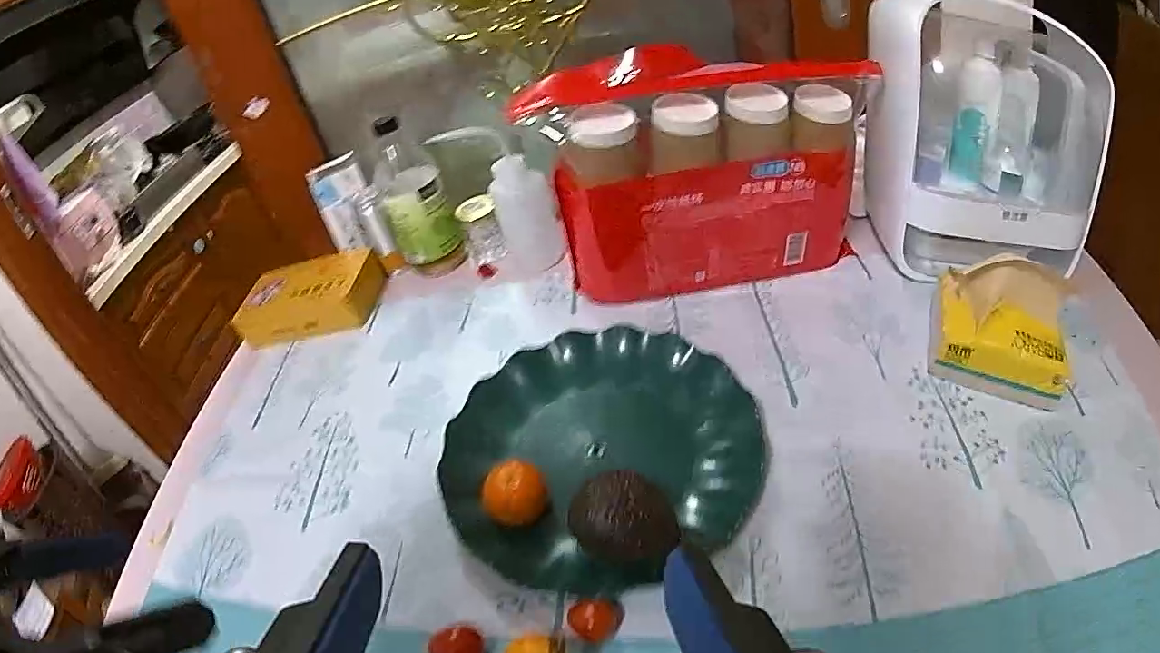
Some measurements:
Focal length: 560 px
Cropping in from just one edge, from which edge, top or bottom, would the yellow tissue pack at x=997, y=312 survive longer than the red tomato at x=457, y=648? bottom
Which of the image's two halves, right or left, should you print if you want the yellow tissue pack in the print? right
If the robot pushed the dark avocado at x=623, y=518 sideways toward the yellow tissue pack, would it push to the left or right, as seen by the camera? right
